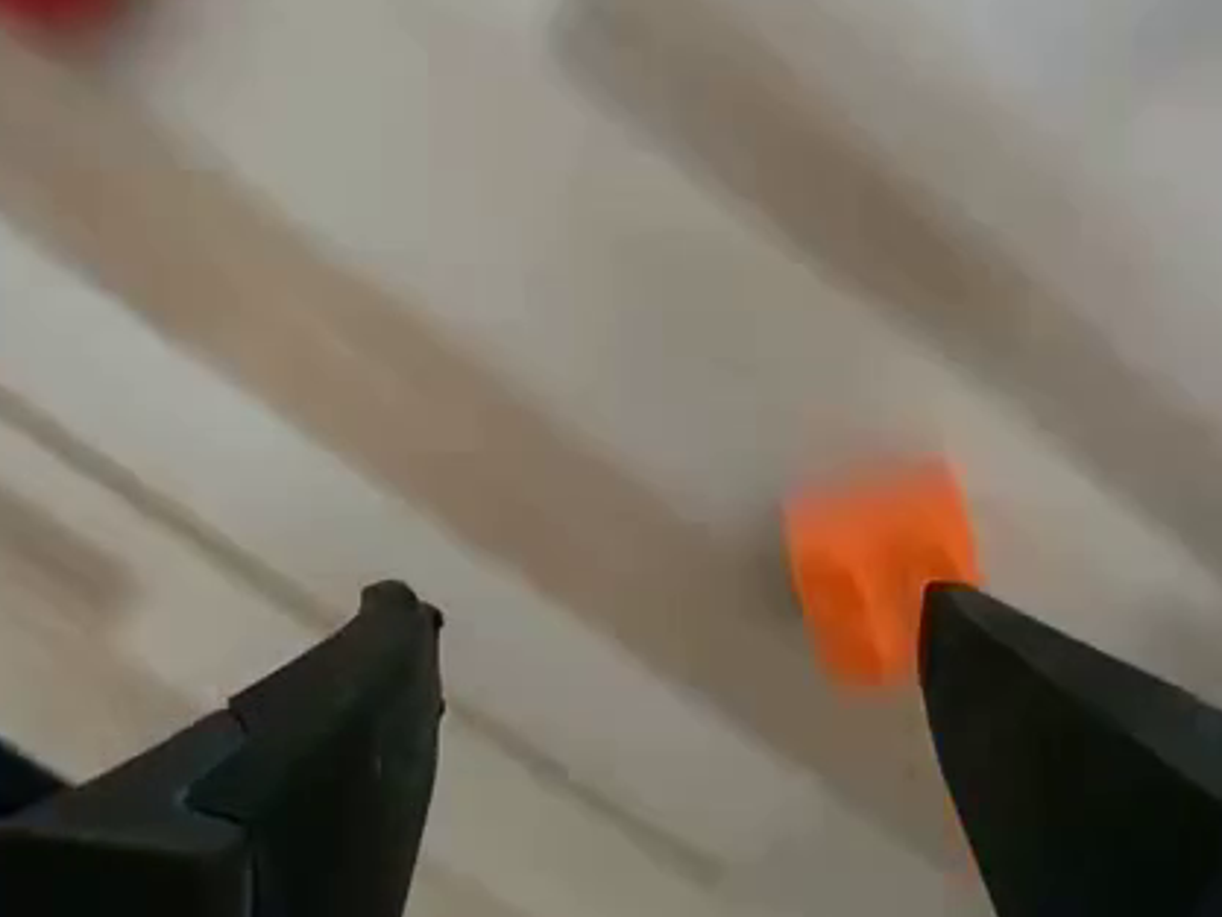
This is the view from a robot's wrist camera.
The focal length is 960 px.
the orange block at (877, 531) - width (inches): 1.3
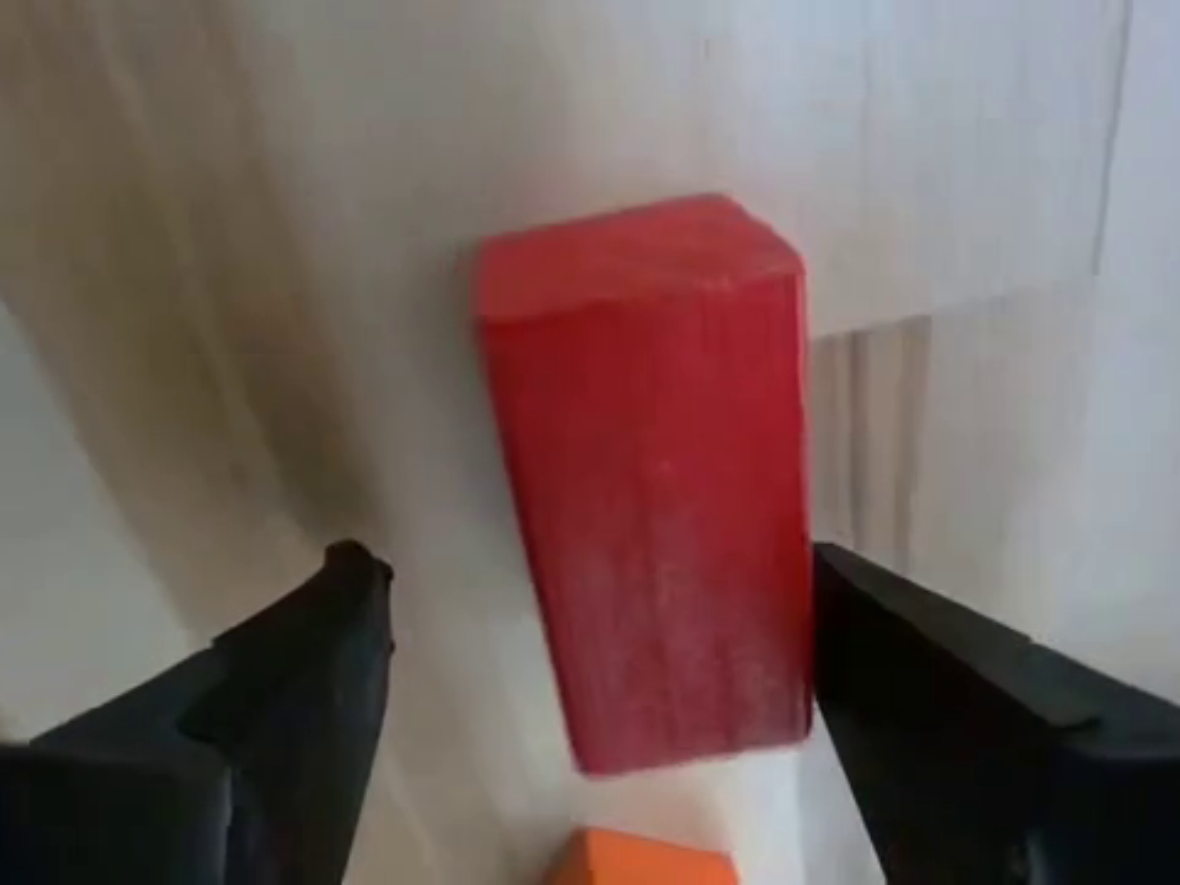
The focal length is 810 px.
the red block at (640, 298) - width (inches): 1.1
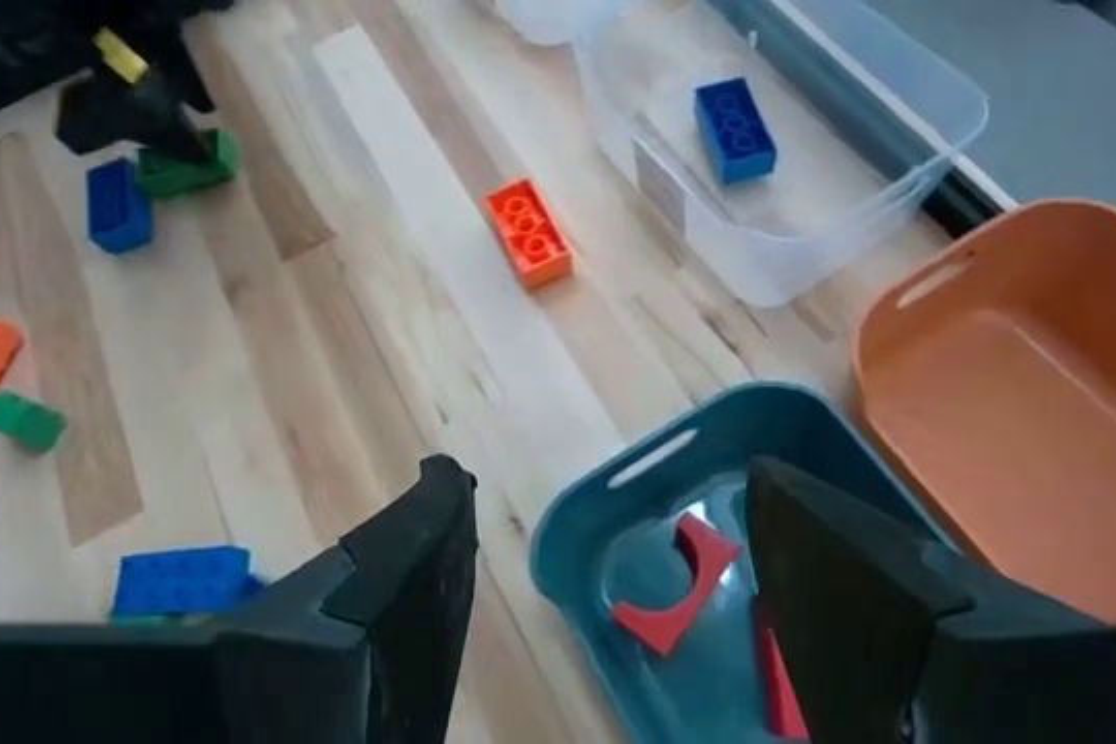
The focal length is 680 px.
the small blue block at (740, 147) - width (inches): 1.5
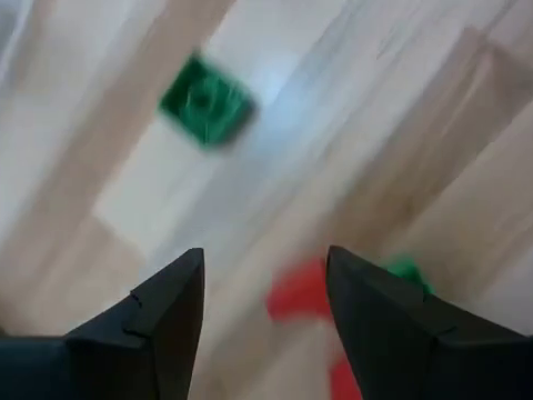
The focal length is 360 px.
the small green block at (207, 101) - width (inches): 1.5
